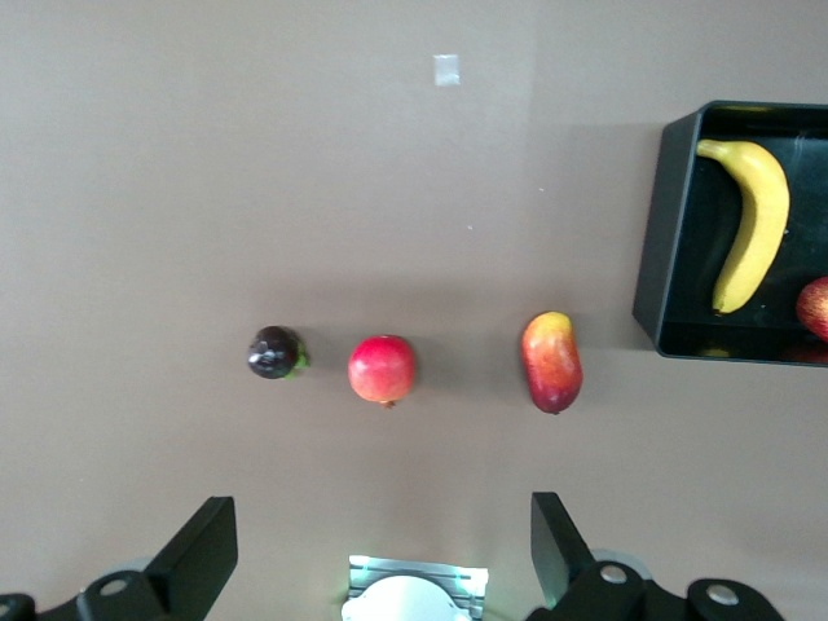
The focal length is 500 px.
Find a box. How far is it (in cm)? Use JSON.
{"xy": [664, 246], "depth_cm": 50.0}
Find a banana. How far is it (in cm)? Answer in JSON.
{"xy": [753, 219], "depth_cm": 52.8}
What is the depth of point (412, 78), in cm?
53.0
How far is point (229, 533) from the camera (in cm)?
14.5
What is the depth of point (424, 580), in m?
0.716
